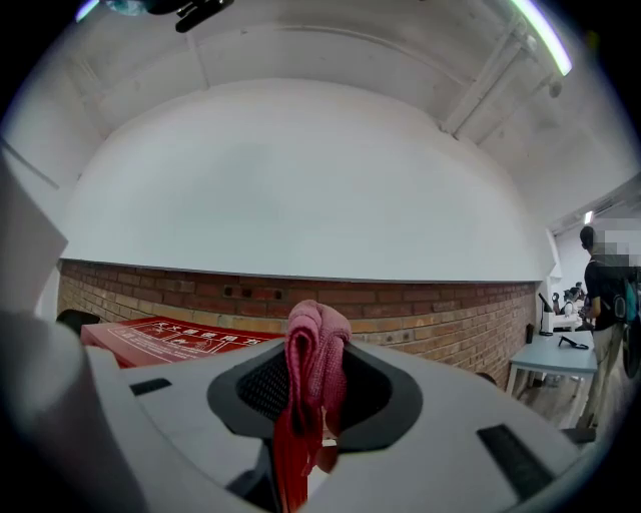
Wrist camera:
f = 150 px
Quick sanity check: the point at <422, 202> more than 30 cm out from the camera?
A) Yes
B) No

A)

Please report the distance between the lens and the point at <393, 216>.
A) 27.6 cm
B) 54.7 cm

B)

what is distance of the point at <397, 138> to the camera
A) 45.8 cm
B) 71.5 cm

B)

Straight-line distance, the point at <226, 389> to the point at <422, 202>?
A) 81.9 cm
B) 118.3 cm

A)

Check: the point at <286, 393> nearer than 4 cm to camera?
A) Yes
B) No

B)

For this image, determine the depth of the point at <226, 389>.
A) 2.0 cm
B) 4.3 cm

B)

